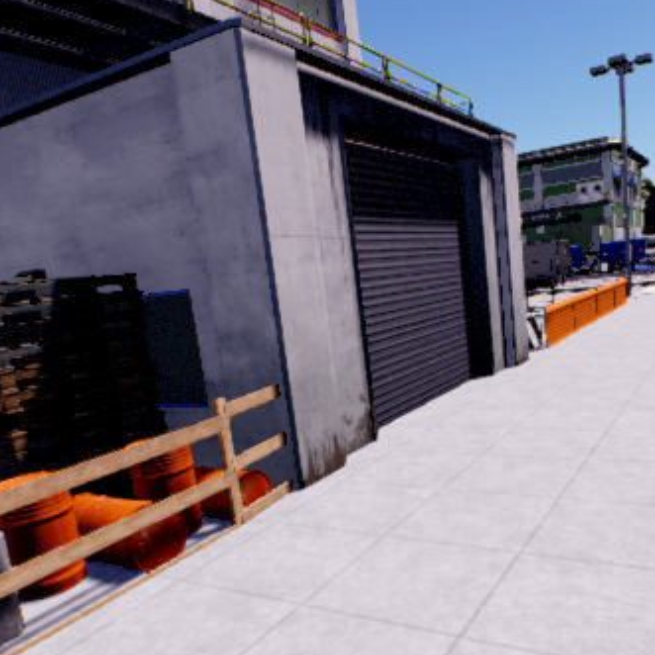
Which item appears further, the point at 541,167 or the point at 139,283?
the point at 541,167

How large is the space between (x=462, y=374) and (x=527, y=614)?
8638mm

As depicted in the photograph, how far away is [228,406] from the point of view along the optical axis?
20.5ft

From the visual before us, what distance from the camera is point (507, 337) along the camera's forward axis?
44.9ft

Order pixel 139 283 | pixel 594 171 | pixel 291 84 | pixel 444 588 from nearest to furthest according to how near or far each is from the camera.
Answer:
pixel 444 588 → pixel 291 84 → pixel 139 283 → pixel 594 171

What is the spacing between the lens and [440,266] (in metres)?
11.8

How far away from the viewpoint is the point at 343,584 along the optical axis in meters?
4.68

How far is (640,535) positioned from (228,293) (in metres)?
4.86

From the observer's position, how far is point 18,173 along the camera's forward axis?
946 centimetres

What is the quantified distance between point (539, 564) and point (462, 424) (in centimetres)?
467

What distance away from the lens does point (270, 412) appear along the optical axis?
7.20 meters

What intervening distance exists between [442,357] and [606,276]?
45.7m

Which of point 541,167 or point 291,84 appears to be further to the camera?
point 541,167

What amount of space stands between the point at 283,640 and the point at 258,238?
422cm

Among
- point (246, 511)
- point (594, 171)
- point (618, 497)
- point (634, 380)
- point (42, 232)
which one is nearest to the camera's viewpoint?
point (618, 497)

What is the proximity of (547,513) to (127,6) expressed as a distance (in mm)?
11291

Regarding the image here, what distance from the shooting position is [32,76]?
1415 centimetres

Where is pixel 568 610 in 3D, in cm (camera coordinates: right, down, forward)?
(159, 186, 386)

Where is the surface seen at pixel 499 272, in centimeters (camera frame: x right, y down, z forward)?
(375, -113, 1358)

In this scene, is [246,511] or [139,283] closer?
[246,511]

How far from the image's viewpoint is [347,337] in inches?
333

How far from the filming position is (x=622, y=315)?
70.7ft

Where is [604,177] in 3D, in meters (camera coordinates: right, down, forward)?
(32.31, -17.05, 73.44)
